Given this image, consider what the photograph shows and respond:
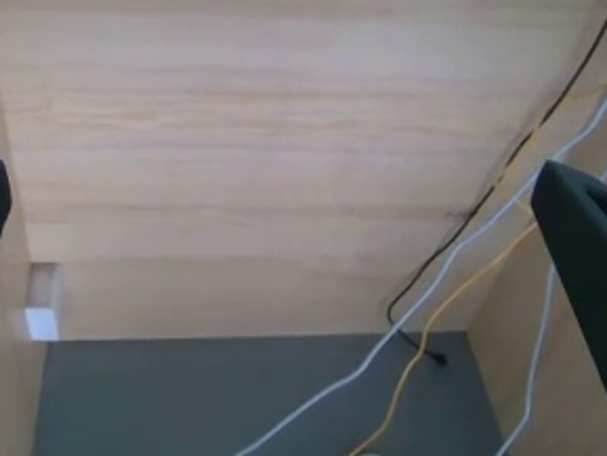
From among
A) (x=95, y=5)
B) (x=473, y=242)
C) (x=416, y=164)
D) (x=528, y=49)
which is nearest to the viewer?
(x=95, y=5)

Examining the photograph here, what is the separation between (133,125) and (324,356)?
0.530 m

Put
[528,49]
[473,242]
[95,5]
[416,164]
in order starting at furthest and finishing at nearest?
[473,242]
[416,164]
[528,49]
[95,5]

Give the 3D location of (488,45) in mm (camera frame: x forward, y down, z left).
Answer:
(753, -193, -195)

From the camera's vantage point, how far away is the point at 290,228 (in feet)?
3.028

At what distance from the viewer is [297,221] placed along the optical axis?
2.999 feet

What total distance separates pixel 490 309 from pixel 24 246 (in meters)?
0.703

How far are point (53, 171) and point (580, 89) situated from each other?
613 mm

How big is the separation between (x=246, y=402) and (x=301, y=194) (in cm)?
35.4

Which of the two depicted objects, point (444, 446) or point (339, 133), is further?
point (444, 446)

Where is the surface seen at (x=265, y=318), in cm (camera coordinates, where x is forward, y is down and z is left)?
(107.8, 14.5, 6.0)

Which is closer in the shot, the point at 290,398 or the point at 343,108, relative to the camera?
the point at 343,108

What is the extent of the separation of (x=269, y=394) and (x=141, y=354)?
8.09 inches

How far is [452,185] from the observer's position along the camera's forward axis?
36.02 inches

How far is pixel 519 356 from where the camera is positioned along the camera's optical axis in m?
1.044

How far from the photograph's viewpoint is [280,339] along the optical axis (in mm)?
1105

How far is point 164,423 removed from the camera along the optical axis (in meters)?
0.990

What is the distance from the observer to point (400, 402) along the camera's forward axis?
1084 mm

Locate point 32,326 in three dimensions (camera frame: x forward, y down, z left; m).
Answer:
(0.883, 0.135, 0.360)

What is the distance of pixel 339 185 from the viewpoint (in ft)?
2.883

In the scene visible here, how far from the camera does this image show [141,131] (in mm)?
749

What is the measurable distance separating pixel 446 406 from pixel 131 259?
0.538 meters

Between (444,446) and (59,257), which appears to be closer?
(59,257)
